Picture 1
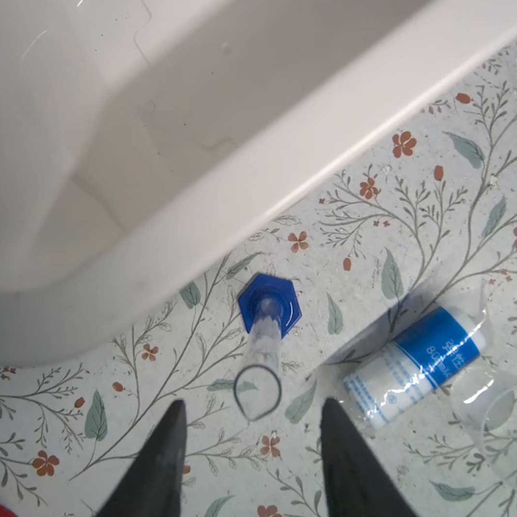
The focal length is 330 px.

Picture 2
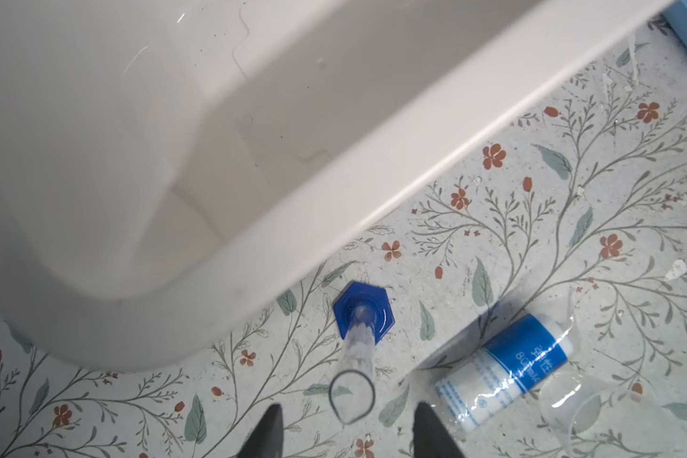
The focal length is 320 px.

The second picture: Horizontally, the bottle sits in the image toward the right.
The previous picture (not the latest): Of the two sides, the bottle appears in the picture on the right.
